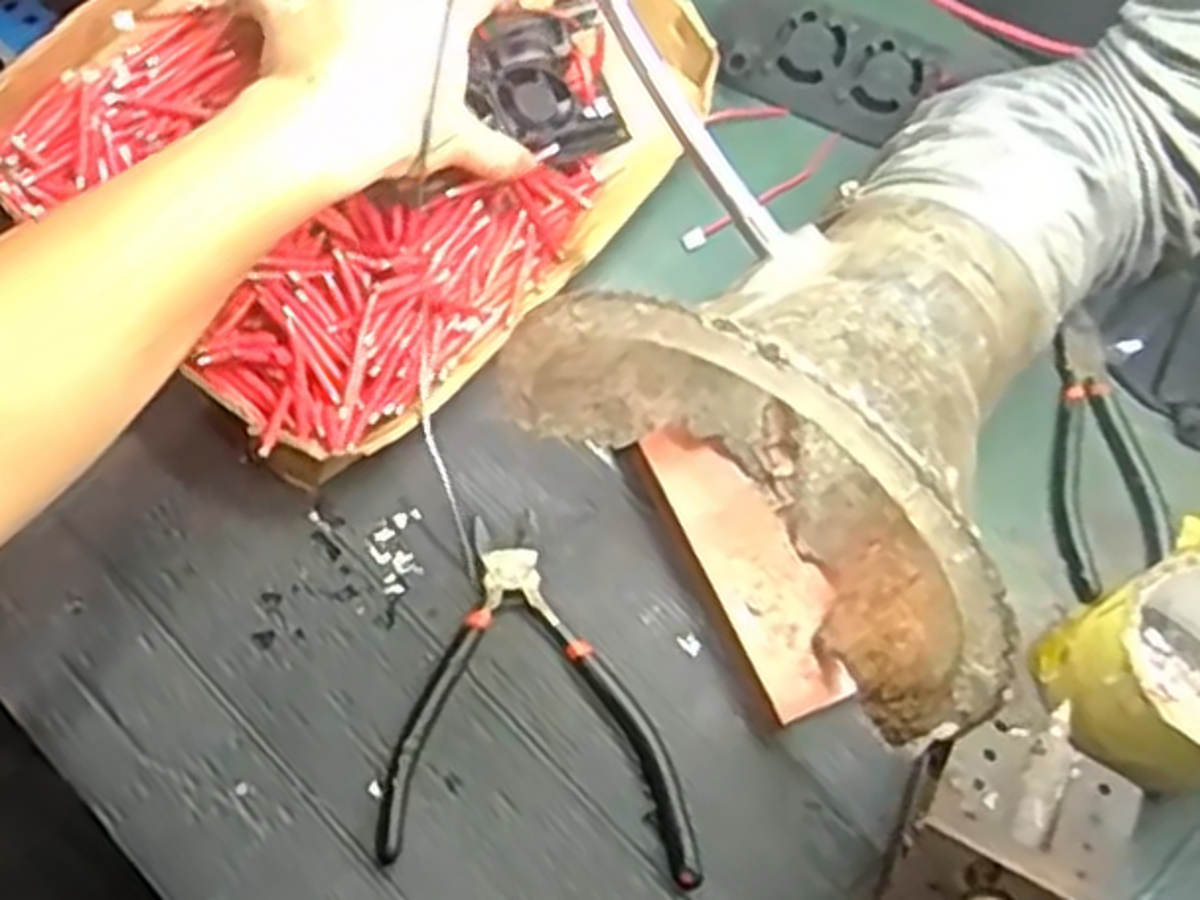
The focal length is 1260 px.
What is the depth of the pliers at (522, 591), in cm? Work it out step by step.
Opposite edges: (474, 517), (691, 892)
True size across the line of sight ~ 17.9 cm
Size in pixels = sqrt((691 - 474)**2 + (892 - 517)**2) = 433 px
Depth = focal length * true size / size in pixels = 1260 * 17.9 / 433 = 52.1 cm
